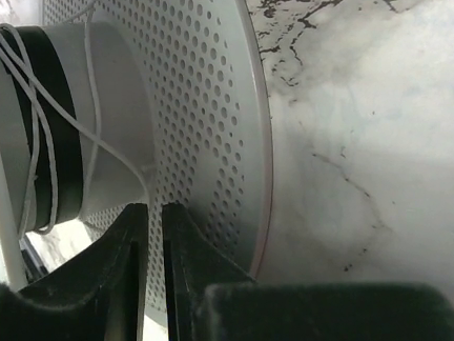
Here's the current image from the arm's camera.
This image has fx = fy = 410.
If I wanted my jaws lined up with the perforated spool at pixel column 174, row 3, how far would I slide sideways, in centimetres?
0.7 centimetres right.
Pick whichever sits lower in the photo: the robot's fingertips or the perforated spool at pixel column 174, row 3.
The robot's fingertips.
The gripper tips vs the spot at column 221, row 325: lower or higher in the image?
Higher.
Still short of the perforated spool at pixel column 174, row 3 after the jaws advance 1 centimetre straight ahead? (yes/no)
Yes.
